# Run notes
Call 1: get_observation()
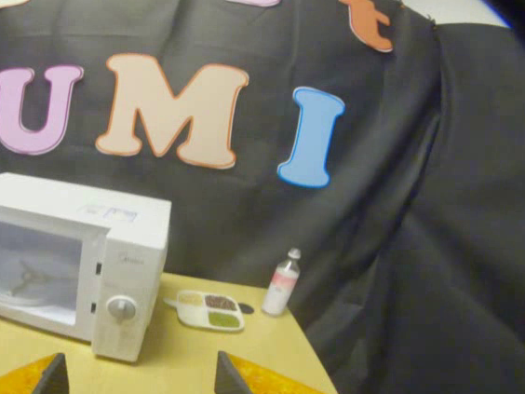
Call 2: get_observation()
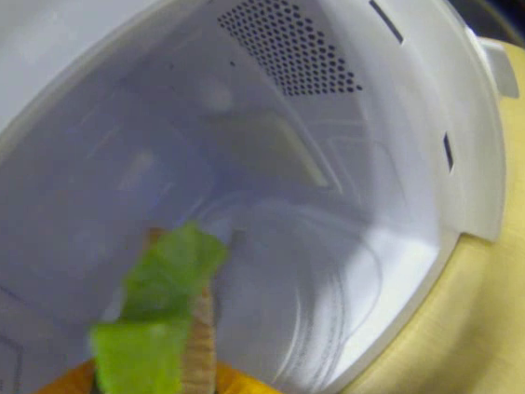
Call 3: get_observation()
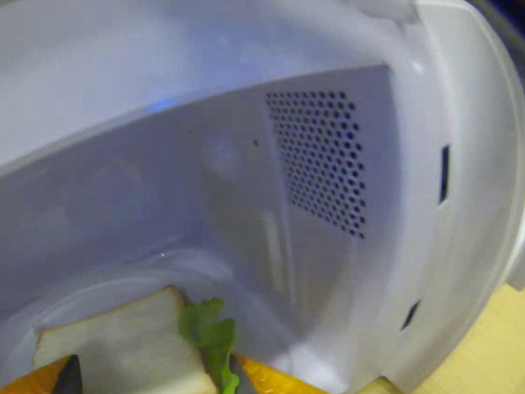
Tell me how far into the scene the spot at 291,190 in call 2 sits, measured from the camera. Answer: roughly 219 millimeters
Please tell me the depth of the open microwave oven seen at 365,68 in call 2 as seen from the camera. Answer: roughly 98 millimeters
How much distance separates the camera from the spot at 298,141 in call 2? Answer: roughly 171 millimeters
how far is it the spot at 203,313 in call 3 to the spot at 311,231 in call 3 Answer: roughly 90 millimeters
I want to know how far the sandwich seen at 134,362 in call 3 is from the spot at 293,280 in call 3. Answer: roughly 103 millimeters
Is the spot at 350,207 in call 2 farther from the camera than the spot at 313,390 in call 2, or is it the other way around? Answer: the spot at 350,207 in call 2
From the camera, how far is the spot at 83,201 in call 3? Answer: roughly 235 millimeters
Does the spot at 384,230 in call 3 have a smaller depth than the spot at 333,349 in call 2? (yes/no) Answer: yes
